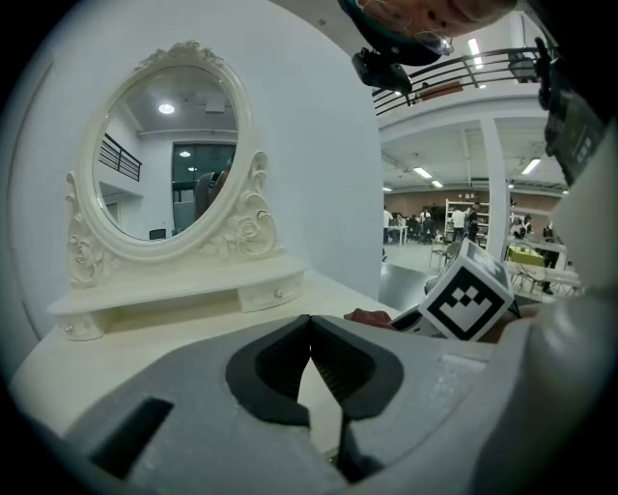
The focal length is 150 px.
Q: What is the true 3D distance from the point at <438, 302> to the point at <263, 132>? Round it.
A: It comes to 0.56 meters.
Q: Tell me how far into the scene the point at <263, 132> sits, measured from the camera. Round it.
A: The camera is 0.39 meters from the point at <263, 132>.
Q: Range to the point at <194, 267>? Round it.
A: About 0.33 meters from the camera.
